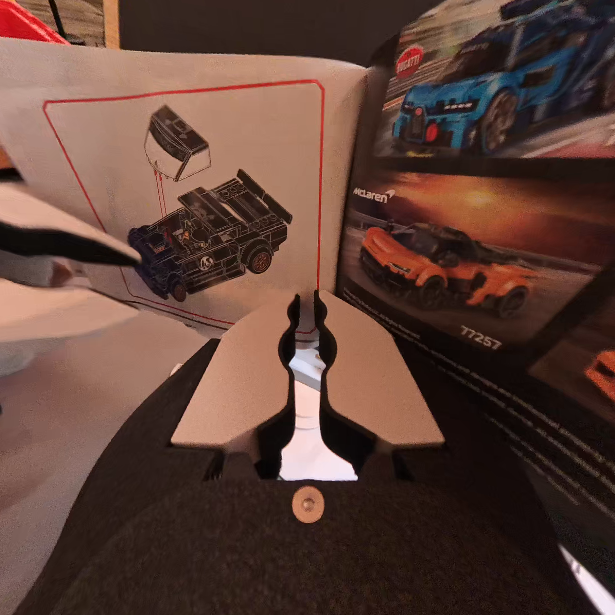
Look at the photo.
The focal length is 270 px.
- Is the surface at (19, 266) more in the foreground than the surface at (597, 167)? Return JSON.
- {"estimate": false}
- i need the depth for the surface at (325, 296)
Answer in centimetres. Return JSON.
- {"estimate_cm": 12.1}
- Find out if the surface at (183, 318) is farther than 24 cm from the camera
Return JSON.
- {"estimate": false}
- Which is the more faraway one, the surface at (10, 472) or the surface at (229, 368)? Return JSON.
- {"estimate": "surface at (10, 472)"}
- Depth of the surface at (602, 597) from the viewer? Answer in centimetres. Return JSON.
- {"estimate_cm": 25.3}
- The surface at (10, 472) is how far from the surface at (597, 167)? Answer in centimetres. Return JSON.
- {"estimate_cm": 39.1}
